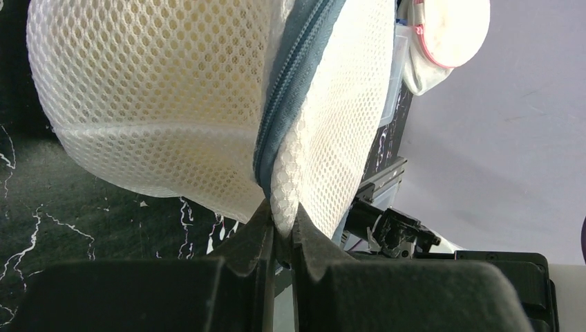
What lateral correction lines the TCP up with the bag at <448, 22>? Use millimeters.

222 millimeters to the right

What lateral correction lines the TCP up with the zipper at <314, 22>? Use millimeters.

11 millimeters to the right

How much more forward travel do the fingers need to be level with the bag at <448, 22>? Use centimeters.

32.9 centimeters

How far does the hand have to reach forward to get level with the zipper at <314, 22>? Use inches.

0.5 inches

